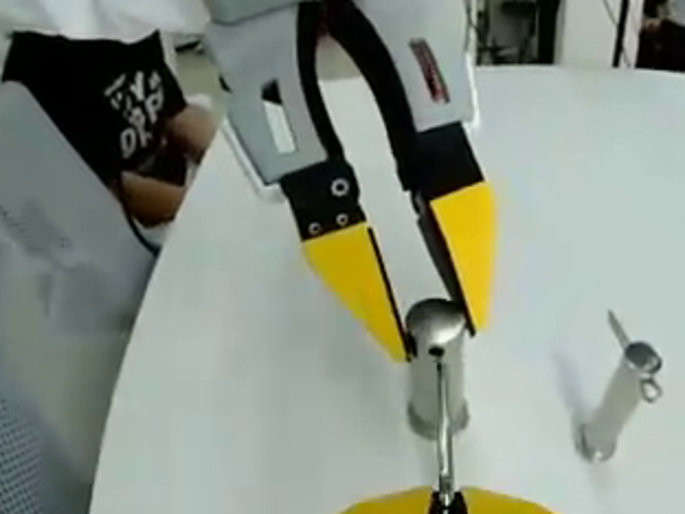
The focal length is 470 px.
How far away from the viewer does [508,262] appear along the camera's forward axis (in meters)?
0.252

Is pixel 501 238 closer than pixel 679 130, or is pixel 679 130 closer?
pixel 501 238

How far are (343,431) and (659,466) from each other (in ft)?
0.451

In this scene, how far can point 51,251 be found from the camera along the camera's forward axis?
245mm

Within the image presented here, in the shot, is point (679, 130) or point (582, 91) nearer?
point (679, 130)

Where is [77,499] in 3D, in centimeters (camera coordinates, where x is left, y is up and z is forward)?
(14.7, -12.2, 19.3)

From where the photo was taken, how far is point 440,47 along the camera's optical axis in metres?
0.145

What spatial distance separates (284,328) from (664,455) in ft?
0.635

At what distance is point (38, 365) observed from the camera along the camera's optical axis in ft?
0.697

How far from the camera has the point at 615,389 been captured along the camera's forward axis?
132mm

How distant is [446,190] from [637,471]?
5.43 inches

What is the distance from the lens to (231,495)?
0.174 meters

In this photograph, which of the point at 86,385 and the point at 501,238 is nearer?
the point at 86,385

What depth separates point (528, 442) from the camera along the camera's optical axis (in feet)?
0.556

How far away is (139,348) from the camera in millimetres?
248

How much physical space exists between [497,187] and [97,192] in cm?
27.9

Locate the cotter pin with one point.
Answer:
(442, 475)

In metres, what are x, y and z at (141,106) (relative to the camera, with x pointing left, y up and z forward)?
(0.362, 0.265, 0.741)
